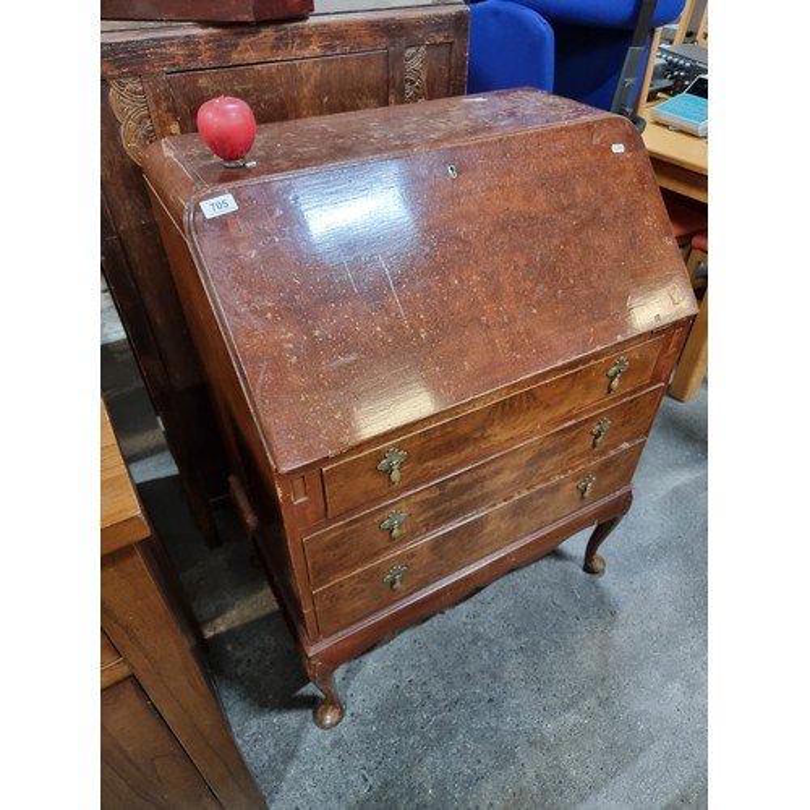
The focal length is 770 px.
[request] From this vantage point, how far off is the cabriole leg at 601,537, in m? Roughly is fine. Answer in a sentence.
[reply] Along the camera's viewing axis, the cabriole leg at 601,537 is 1.62 m out.
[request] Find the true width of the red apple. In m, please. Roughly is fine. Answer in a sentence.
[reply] The red apple is roughly 0.08 m across.
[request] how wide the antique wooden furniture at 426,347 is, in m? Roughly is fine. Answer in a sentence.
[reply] The estimated width of the antique wooden furniture at 426,347 is 0.71 m.
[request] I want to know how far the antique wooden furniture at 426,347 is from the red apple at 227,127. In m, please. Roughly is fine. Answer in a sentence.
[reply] A straight line from the antique wooden furniture at 426,347 to the red apple at 227,127 would be 0.37 m long.
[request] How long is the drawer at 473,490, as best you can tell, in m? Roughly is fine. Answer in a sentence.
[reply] In the real world, the longest dimension of the drawer at 473,490 is about 0.60 m.
